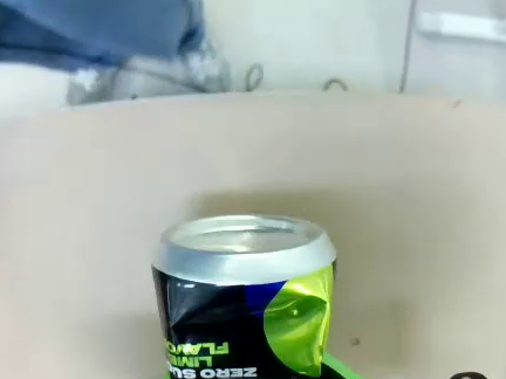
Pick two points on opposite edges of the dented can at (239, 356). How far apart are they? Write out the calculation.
Actual span ≈ 4.2 cm
Endpoints: (168, 356), (322, 356)
Apparent span = 322 - 168 = 154 px
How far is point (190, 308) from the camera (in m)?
0.106
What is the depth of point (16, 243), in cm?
16.0
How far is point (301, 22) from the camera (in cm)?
70.7
